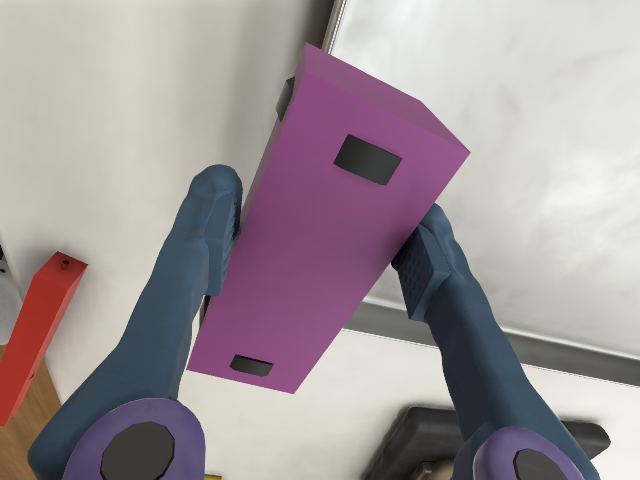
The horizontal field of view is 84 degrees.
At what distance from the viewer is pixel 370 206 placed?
0.382 ft

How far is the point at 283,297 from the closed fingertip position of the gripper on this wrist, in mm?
34

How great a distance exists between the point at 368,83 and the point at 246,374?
0.137m

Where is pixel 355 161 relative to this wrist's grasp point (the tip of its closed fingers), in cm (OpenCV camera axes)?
(1.0, -1.5, -3.0)

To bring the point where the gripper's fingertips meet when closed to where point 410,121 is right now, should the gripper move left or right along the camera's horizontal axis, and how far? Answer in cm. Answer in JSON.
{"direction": "right", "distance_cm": 2.6}

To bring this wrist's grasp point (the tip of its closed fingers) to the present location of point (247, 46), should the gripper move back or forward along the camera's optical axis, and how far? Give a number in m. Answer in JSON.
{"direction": "forward", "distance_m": 0.139}

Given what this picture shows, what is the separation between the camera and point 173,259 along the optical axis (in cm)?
8.7

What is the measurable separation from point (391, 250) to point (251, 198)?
54 mm

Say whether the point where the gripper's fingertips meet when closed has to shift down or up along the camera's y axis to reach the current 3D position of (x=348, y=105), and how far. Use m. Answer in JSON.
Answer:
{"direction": "up", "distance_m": 0.029}

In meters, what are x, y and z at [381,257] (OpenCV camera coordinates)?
(0.022, 0.006, 0.129)

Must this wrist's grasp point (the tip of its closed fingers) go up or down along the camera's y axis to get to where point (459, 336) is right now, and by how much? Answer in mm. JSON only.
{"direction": "down", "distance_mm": 33}

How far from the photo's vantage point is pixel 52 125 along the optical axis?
0.306 meters

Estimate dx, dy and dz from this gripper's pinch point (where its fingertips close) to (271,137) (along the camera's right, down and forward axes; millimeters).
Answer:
(-20, -33, 8)

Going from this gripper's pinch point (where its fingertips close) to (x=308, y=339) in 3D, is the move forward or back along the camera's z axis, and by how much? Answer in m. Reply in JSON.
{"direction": "forward", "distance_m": 0.019}

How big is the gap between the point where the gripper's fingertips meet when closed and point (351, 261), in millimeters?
20

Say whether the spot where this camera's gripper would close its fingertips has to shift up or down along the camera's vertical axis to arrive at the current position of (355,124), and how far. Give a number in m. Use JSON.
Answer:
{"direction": "up", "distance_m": 0.025}

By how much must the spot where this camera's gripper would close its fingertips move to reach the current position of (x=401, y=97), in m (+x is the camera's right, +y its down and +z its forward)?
(0.030, -0.046, -0.001)

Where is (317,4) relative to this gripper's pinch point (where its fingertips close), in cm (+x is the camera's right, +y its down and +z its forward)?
(-0.2, -16.5, 12.5)

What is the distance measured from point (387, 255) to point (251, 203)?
52mm

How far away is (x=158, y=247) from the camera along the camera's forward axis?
0.383 meters
